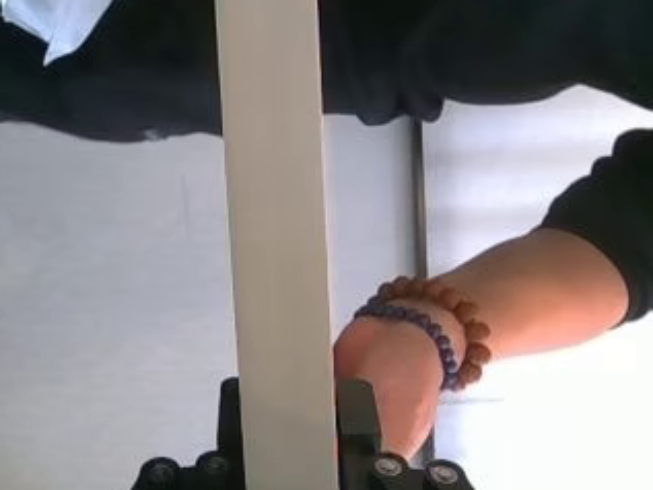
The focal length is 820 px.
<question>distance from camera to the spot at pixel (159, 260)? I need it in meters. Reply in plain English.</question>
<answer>It's 1.27 m away.</answer>
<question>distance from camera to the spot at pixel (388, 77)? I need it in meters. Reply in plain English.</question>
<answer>It's 0.67 m away.</answer>
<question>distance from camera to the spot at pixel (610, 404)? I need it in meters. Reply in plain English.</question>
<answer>It's 1.32 m away.</answer>
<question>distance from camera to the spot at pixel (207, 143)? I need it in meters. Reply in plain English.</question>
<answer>It's 1.24 m away.</answer>
